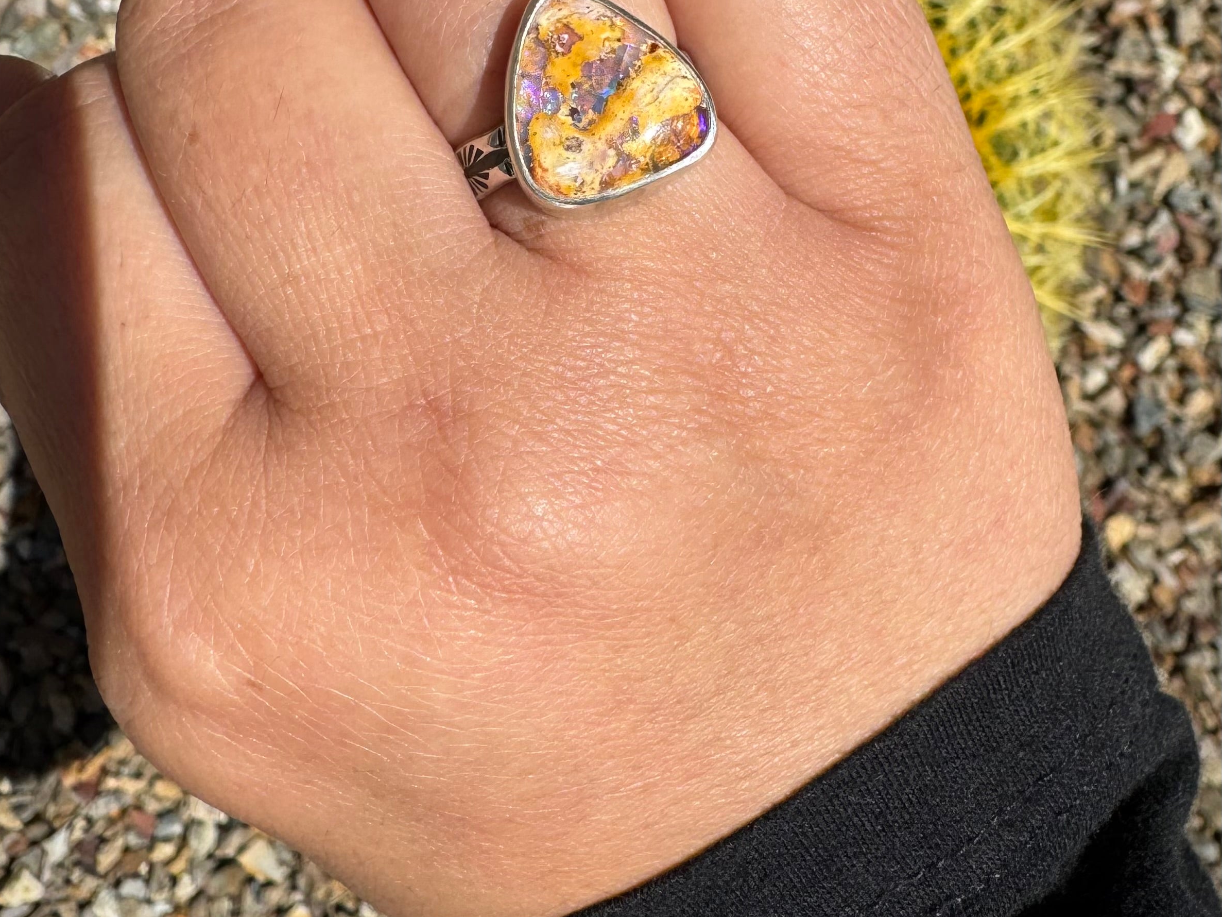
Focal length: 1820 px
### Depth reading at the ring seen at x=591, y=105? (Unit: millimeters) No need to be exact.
148

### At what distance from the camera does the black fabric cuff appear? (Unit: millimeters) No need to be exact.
156

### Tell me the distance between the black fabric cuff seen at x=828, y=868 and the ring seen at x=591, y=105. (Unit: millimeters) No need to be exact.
68

